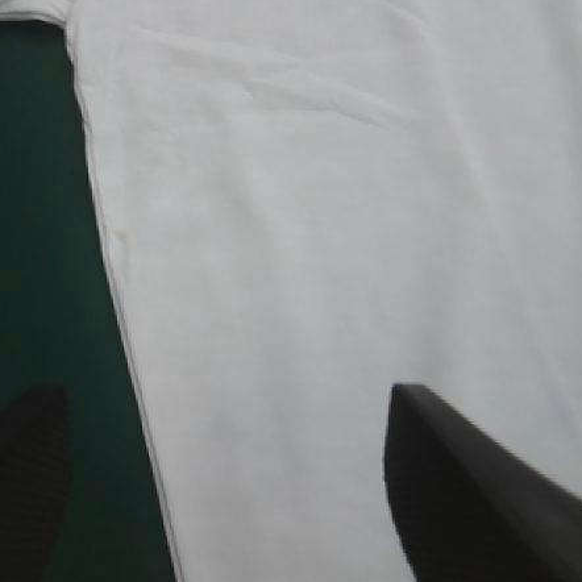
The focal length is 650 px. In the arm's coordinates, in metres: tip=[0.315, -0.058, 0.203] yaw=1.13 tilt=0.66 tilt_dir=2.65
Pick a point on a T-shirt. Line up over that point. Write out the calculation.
T-shirt: at (364, 212)
Going straight down, the gripper lands at: (219, 442)
Offset right in the picture ≈ 0.063 m
Offset up in the picture ≈ 0.092 m
Picture right, in the arm's axes = (cos(yaw), sin(yaw)) = (cos(1.13), sin(1.13)) = (0.427, 0.904)
Picture up, in the arm's axes = (-sin(yaw), cos(yaw)) = (-0.904, 0.427)
Move = offset right × picture right + offset up × picture up = 0.063 × (0.427, 0.904) + 0.092 × (-0.904, 0.427) = (-0.056, 0.096) m
Target = tip + move = (0.315, -0.058) + (-0.056, 0.096) = (0.259, 0.038) m
Distance to move = √((-0.056)² + 0.096²) = 0.111 m
Lined up before moving (within 0.02 m)? 0.111 ≥ 0.02, so no
